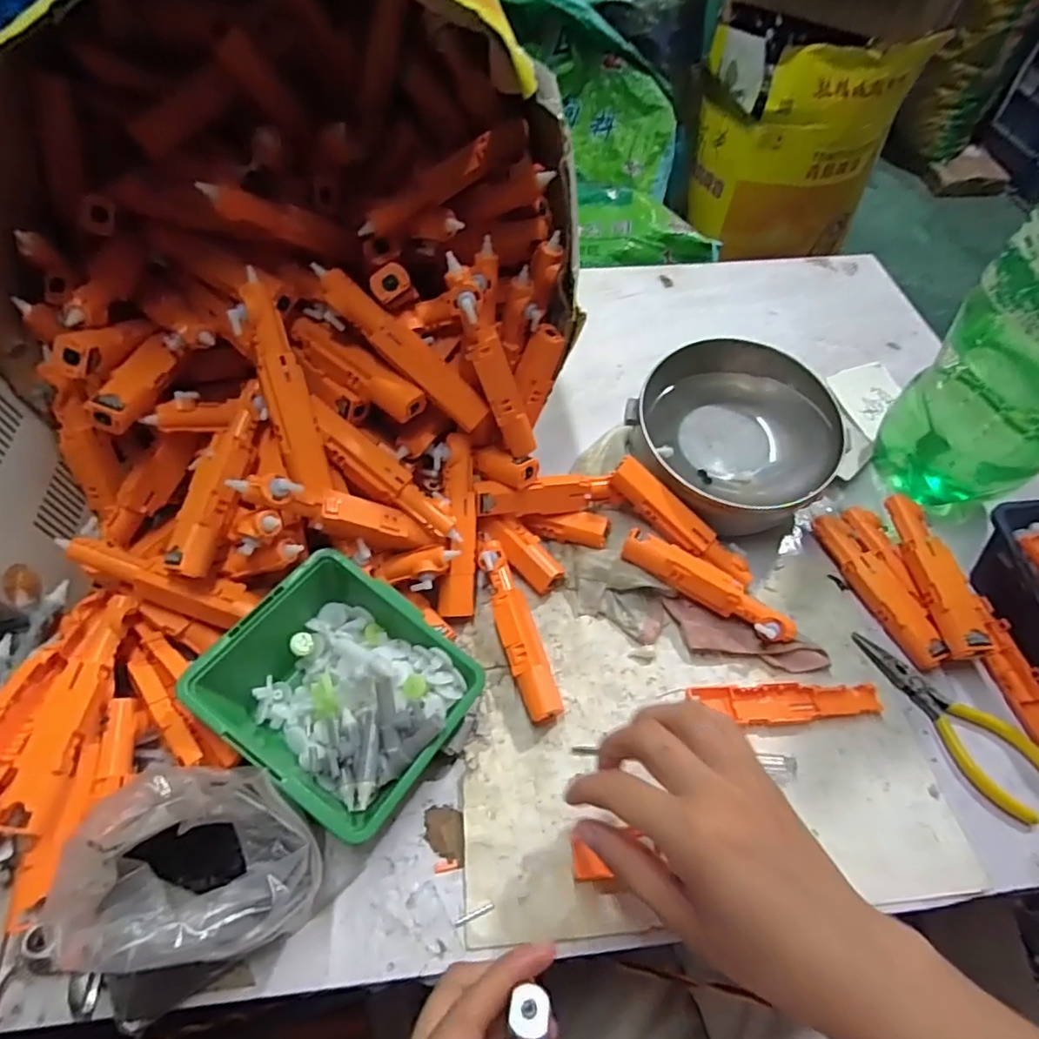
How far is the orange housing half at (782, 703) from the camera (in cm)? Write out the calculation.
Opposite edges: (686, 698), (878, 698)
Actual size ≈ 12.0 cm
Apparent size = 878 - 686 = 192 px
Focal length ≈ 590 px
Distance from the camera = focal length · actual size / apparent size = 590 · 12.0 / 192 = 36.9 cm
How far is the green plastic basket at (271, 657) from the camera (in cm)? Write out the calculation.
Opposite edges: (228, 632), (412, 790)
Actual size ≈ 13.7 cm
Apparent size = √((412 - 228)² + (790 - 632)²) = 243 px
Distance from the camera = focal length · actual size / apparent size = 590 · 13.7 / 243 = 33.3 cm
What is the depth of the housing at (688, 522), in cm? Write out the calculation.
Opposite edges: (616, 467), (747, 585)
Actual size ≈ 12.3 cm
Apparent size = √((747 - 616)² + (585 - 467)²) = 176 px
Distance from the camera = focal length · actual size / apparent size = 590 · 12.3 / 176 = 41.2 cm
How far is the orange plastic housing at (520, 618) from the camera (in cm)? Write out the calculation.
Opposite edges: (482, 535), (549, 723)
Actual size ≈ 12.8 cm
Apparent size = √((549 - 482)² + (723 - 535)²) = 200 px
Distance from the camera = focal length · actual size / apparent size = 590 · 12.8 / 200 = 37.8 cm
